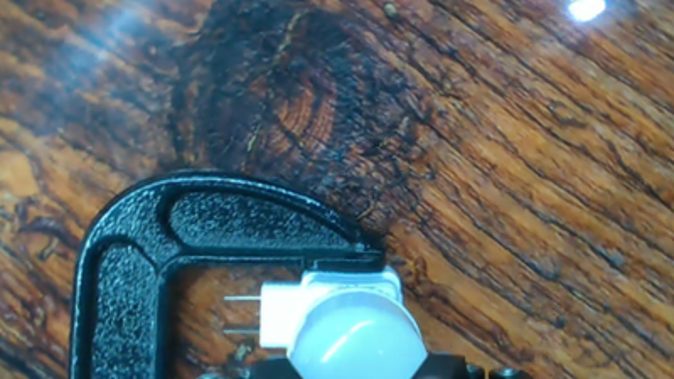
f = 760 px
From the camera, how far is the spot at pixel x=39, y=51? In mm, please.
356 millimetres.
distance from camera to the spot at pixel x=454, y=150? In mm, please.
360 millimetres.
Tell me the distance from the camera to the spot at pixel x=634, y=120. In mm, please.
358 millimetres.
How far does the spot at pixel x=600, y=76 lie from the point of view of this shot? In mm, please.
357 millimetres.
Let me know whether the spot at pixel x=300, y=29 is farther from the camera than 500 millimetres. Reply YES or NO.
NO.
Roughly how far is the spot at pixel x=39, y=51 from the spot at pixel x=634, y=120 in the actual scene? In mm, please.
281 millimetres.
